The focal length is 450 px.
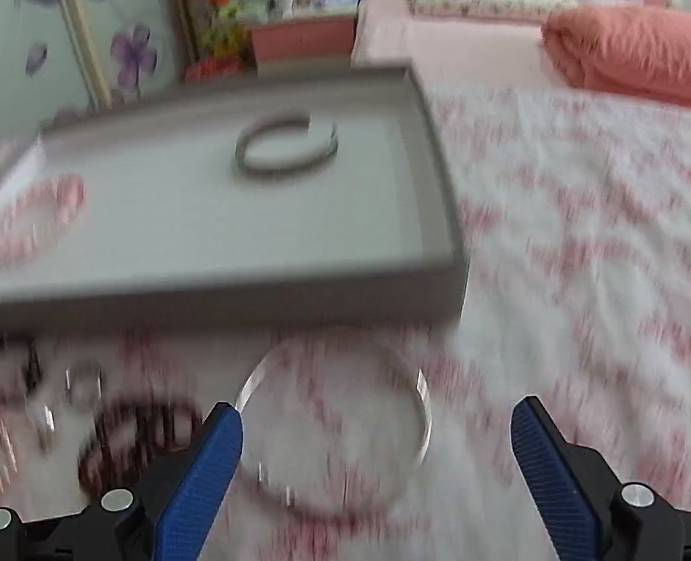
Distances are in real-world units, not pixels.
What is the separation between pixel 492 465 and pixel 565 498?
6.4 cm

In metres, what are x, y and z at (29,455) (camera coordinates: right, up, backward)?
(-0.136, -0.073, -0.148)

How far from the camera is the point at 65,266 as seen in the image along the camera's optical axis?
8.95 inches

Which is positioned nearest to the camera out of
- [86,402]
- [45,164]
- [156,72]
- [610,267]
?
[86,402]

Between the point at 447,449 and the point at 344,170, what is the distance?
0.168 metres

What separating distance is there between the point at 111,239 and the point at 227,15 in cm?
193.5

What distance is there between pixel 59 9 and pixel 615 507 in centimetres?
169.5

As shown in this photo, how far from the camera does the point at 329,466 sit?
14.1 cm

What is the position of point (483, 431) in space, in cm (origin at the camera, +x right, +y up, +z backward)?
(4.6, -5.1, -14.3)

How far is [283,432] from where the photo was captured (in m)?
0.151

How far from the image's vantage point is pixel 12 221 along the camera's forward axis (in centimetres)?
26.5

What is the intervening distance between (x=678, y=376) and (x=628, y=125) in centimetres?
22.6

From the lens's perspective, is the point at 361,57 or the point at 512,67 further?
the point at 361,57

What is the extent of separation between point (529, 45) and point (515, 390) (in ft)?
4.643

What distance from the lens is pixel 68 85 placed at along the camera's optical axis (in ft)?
3.972

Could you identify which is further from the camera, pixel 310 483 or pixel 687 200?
pixel 687 200

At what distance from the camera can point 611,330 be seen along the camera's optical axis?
16.3 cm

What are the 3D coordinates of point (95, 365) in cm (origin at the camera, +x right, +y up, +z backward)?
(-11.2, -3.7, -17.8)

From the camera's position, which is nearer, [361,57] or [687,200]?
[687,200]

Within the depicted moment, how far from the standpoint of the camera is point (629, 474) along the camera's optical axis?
0.121 meters

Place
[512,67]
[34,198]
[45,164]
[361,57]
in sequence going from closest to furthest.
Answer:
[34,198] → [45,164] → [512,67] → [361,57]

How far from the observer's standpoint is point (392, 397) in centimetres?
15.6

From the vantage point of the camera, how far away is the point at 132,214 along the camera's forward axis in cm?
25.2
